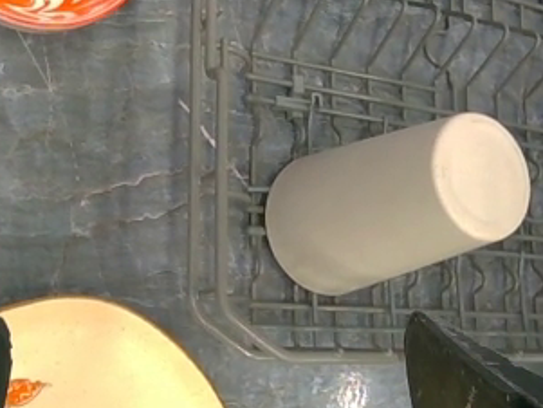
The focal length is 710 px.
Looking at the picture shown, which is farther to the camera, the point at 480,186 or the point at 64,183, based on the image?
the point at 64,183

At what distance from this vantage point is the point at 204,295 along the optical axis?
0.40 m

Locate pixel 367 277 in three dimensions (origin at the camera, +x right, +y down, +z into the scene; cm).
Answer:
(5.2, 4.0, 39.1)

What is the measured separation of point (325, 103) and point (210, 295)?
15.1cm

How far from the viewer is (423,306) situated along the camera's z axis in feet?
1.58

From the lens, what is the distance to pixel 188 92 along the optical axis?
427 mm

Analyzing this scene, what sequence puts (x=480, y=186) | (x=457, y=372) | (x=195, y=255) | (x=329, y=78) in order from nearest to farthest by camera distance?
(x=457, y=372) → (x=480, y=186) → (x=195, y=255) → (x=329, y=78)

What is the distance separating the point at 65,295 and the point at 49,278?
27mm

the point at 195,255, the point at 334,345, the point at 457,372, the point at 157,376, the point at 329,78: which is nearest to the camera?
the point at 457,372

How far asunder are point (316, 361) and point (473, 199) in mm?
132

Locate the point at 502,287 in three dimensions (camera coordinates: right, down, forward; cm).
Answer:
(16.5, 6.1, 52.0)

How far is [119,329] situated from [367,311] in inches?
6.70

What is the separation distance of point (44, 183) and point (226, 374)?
0.494 ft

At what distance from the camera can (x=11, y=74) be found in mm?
378

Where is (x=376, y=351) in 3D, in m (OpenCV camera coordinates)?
(0.065, 0.093, 0.447)

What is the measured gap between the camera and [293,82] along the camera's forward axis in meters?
0.46

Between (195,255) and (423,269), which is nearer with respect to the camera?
(195,255)

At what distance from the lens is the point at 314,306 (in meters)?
0.43

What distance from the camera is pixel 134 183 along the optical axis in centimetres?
40.1

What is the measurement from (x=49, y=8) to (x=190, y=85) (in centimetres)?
9.3

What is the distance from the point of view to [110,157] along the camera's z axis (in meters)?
0.40

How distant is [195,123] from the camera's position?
1.374 ft

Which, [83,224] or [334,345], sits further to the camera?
[334,345]
